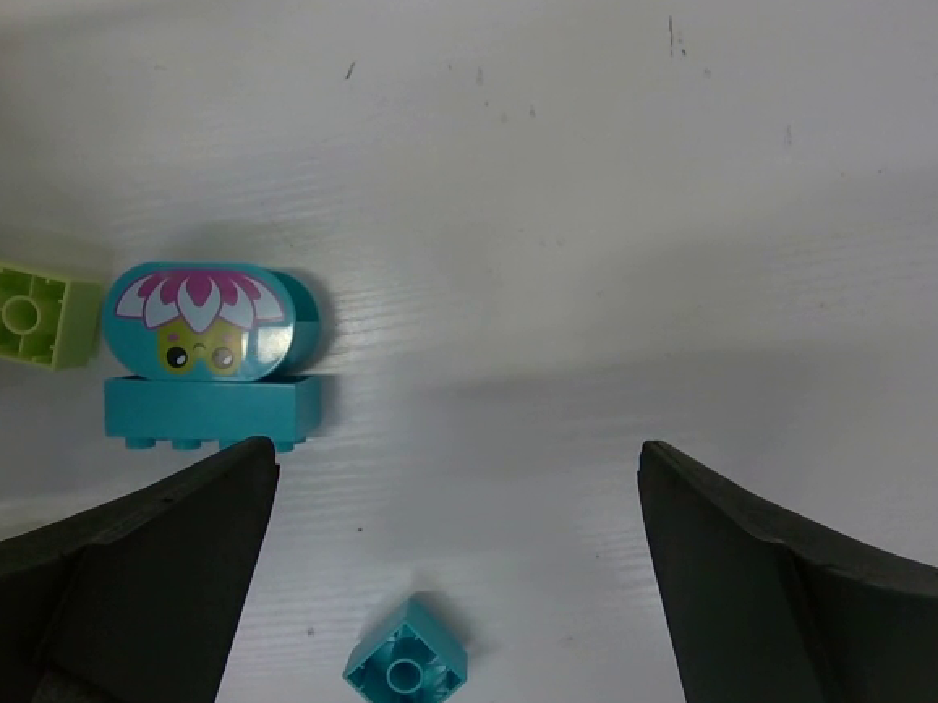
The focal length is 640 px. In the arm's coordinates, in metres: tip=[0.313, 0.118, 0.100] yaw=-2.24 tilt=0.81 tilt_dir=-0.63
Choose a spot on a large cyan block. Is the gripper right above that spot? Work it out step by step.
Large cyan block: at (214, 353)
Going straight down, the gripper lands at: (472, 409)
Error right in the image ≈ -0.082 m
Error up in the image ≈ 0.021 m
Image right, in the arm's axes = (cos(yaw), sin(yaw)) = (cos(-2.24), sin(-2.24)) = (-0.620, -0.784)
Image up, in the arm's axes = (-sin(yaw), cos(yaw)) = (0.784, -0.620)
Move = error right × image right + error up × image up = -0.082 × (-0.620, -0.784) + 0.021 × (0.784, -0.620) = (0.067, 0.051) m
Goal = tip + move = (0.313, 0.118) + (0.067, 0.051) = (0.380, 0.169) m
Distance to move = √(0.067² + 0.051²) = 0.084 m
Lined up (within 0.02 m)? 0.084 ≥ 0.02, so no
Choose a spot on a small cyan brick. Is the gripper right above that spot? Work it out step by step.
Small cyan brick: at (405, 666)
Going straight down, the gripper lands at: (472, 409)
Error right in the image ≈ -0.023 m
Error up in the image ≈ -0.093 m
Image right, in the arm's axes = (cos(yaw), sin(yaw)) = (cos(-2.24), sin(-2.24)) = (-0.620, -0.784)
Image up, in the arm's axes = (-sin(yaw), cos(yaw)) = (0.784, -0.620)
Move = error right × image right + error up × image up = -0.023 × (-0.620, -0.784) + (-0.093) × (0.784, -0.620) = (-0.059, 0.076) m
Goal = tip + move = (0.313, 0.118) + (-0.059, 0.076) = (0.254, 0.194) m
Distance to move = √((-0.059)² + 0.076²) = 0.096 m
Lined up (within 0.02 m)? 0.096 ≥ 0.02, so no
